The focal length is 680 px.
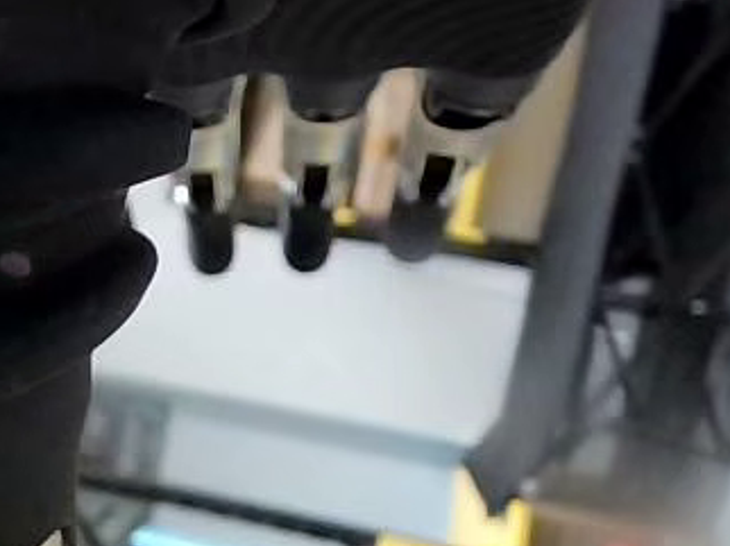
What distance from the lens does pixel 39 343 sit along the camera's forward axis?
2.40 inches

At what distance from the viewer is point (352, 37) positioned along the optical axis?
9.5 cm

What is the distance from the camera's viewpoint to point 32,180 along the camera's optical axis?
53mm

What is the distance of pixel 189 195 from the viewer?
0.157 metres

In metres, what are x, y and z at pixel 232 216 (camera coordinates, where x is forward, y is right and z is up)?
(0.170, -0.033, 0.014)

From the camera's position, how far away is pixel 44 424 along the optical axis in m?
0.072

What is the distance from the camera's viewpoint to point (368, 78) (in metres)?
0.117

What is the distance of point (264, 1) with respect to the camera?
7.1 cm

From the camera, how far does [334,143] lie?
15.3 cm

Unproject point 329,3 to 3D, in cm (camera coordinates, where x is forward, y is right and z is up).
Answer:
(8.6, -0.5, 3.2)

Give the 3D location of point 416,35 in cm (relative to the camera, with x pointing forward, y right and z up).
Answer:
(9.7, 0.6, 3.1)

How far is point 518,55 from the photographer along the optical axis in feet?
0.351
